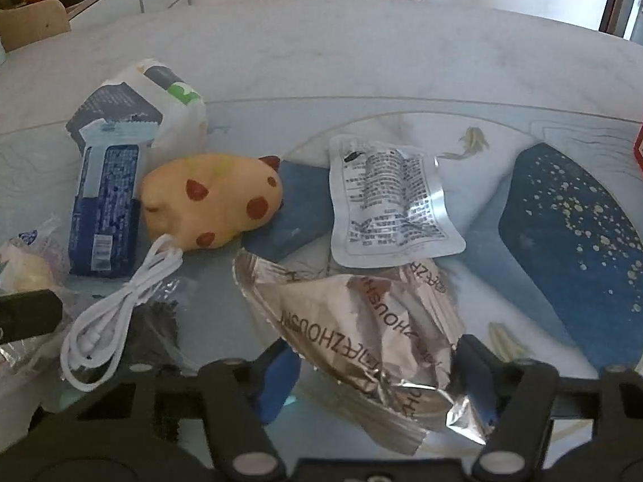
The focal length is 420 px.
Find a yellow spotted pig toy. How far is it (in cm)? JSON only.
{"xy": [209, 204], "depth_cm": 18.1}
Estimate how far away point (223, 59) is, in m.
0.361
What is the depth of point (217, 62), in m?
0.356
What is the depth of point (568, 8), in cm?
103.7
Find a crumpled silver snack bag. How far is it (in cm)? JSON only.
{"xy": [366, 328], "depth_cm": 12.3}
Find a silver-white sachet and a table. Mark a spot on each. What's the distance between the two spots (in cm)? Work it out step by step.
Silver-white sachet: at (389, 204), depth ≈ 21.5 cm
Table: at (366, 47), depth ≈ 38.1 cm
Difference across the image ≈ 17.5 cm
Depth difference = 38.1 - 21.5 = 16.6 cm
Total distance = √(difference across the image² + depth difference²) = √(17.5² + 16.6²) = 24.1 cm
